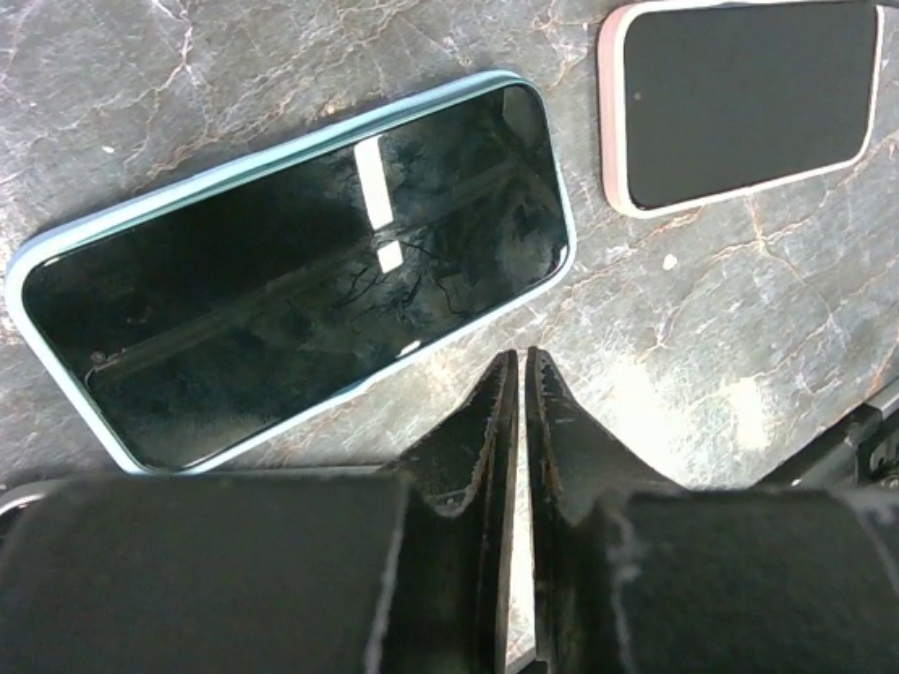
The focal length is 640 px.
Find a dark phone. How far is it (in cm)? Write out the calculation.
Position in the image: (211, 321)
Opposite edges: (78, 379), (561, 188)
Size in the image = √((561 − 78)² + (379 − 188)²) = 519 px
True size ≈ 14.6 cm
Depth = focal length × true size ÷ size in the image = 640 × 14.6 ÷ 519 = 18.0 cm
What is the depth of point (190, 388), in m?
0.17
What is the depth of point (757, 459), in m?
0.34
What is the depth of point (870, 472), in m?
0.39
